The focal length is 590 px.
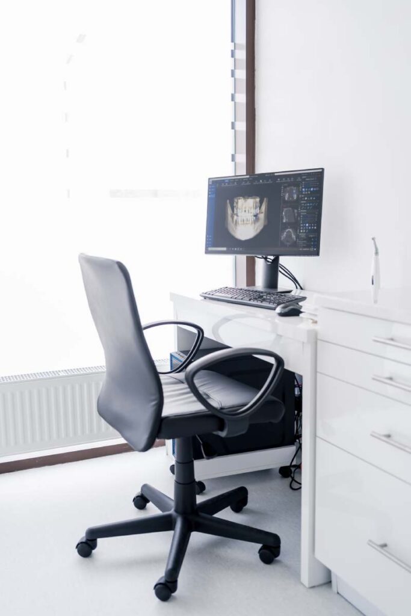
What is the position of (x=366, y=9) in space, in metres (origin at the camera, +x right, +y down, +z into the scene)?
(0.58, -1.08, 2.15)

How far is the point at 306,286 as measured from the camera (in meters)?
2.64

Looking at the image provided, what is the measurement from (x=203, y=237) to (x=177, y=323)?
0.88m

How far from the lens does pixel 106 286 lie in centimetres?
171

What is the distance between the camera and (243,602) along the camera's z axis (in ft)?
5.75

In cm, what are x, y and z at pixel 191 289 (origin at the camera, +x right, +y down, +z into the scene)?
(-7, -10, 304)

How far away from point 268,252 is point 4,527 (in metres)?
1.46

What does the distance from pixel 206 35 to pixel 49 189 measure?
1112 millimetres

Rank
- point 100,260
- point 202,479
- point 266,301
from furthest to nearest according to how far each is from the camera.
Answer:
point 202,479 → point 266,301 → point 100,260

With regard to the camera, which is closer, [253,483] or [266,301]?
[266,301]

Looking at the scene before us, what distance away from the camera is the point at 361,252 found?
7.41ft

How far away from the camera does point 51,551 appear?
6.65ft

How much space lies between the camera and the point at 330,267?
246 centimetres

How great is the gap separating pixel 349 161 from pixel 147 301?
1187 millimetres

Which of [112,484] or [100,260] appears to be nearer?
[100,260]

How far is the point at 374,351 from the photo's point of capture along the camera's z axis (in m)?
1.51

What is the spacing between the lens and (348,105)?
2.28m

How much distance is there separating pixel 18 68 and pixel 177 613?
223cm

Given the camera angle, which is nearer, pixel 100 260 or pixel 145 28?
pixel 100 260

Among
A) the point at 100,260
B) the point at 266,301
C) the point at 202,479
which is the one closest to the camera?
the point at 100,260

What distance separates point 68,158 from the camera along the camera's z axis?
272 cm

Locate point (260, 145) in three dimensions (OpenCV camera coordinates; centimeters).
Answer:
(27, -80, 294)

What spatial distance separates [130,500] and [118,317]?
1.02 metres
